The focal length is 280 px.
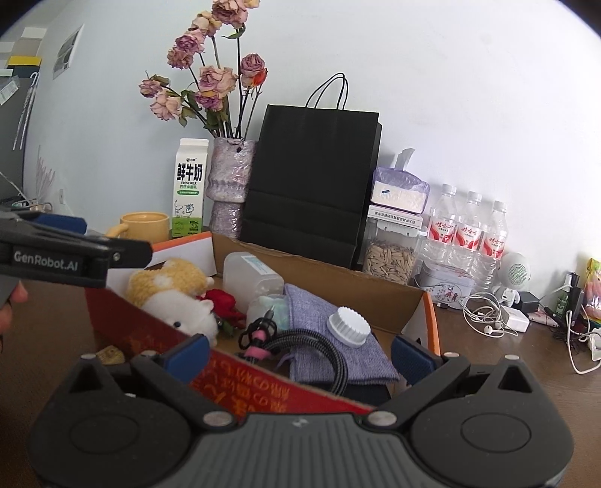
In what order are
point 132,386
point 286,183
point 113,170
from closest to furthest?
point 132,386
point 286,183
point 113,170

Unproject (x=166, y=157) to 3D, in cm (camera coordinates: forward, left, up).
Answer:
(77.7, 43.7, 36.9)

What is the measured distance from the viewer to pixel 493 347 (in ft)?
1.140

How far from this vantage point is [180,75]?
68.1 cm

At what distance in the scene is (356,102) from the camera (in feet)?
1.805

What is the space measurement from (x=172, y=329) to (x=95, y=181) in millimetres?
1227

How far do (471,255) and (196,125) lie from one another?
804 millimetres

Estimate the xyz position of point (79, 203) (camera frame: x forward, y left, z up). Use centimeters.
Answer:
(104.8, 111.9, 34.1)

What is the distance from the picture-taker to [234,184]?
59.0 cm

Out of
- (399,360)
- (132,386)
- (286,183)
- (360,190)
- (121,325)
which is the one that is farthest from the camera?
(286,183)

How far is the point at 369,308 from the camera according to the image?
1.161 feet

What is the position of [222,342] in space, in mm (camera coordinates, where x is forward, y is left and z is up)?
(276, 82, -75)

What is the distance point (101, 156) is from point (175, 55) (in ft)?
2.380

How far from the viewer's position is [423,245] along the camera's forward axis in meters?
0.504

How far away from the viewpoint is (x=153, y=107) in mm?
472

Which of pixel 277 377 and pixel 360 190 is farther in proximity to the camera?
pixel 360 190

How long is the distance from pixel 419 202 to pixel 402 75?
0.329 metres

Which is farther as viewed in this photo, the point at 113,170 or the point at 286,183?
the point at 113,170

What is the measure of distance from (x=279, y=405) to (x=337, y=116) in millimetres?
516

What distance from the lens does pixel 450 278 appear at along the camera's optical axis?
0.463m

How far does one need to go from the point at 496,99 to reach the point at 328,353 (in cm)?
66.2

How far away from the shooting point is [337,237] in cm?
53.8

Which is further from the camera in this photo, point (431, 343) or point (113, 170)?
point (113, 170)
